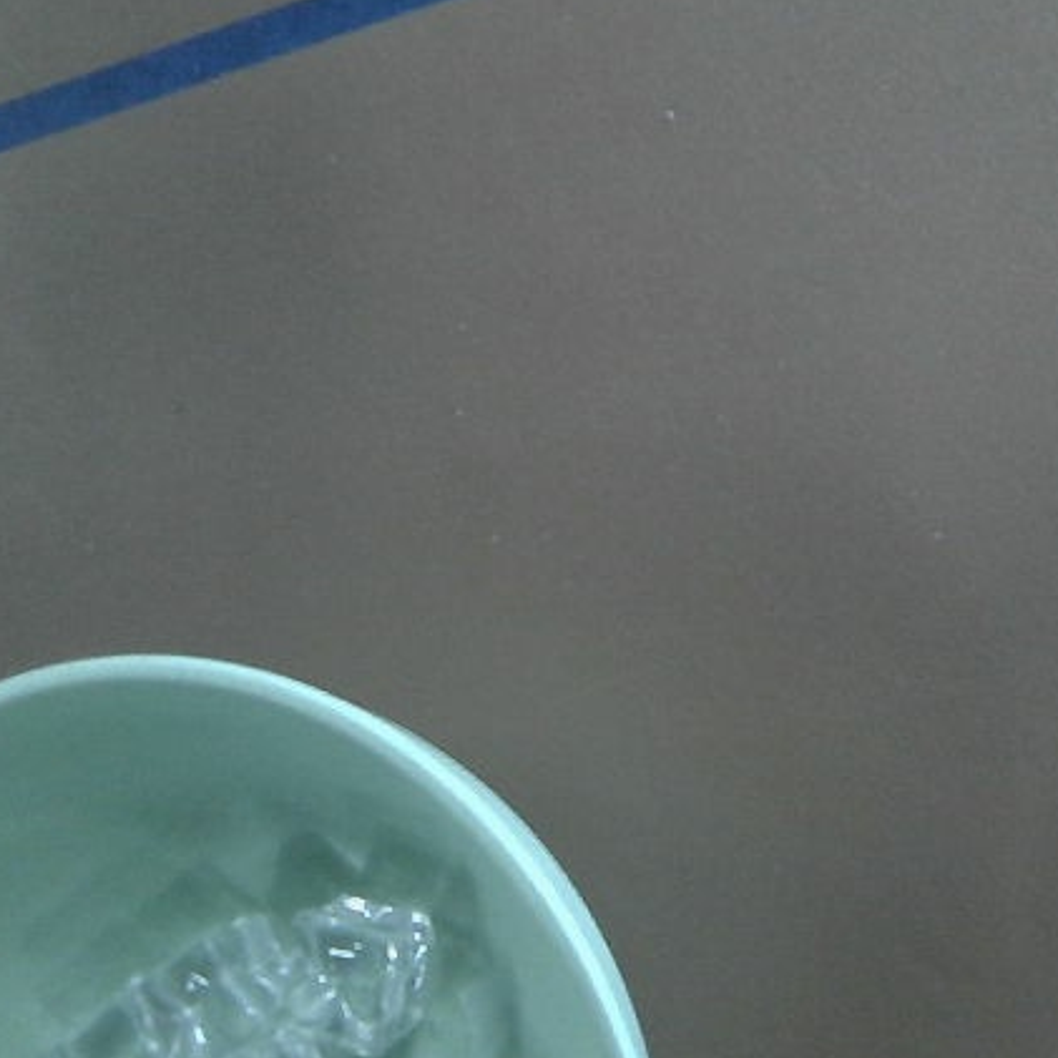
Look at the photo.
Can you estimate how wide the ice near (358, 998) actually is, in millimetres?
Answer:
19 millimeters
